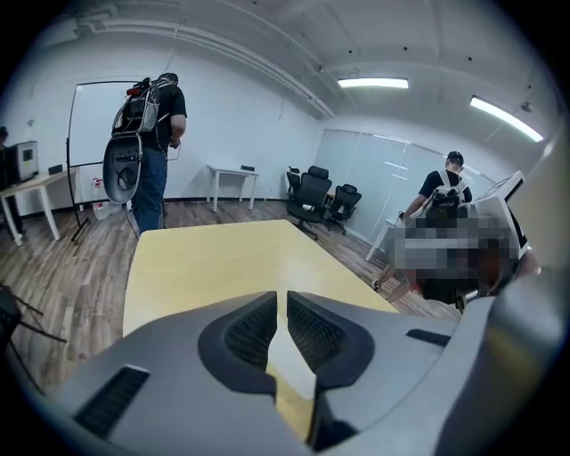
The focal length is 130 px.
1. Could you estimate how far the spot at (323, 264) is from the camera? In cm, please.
45.3 centimeters
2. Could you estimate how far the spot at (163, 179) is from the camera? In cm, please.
88.2 centimeters
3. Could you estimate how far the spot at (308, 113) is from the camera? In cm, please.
314.0 centimeters
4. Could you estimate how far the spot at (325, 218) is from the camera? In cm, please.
355.4 centimeters
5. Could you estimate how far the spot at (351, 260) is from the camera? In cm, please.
209.8 centimeters
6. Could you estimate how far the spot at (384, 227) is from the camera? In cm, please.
200.3 centimeters
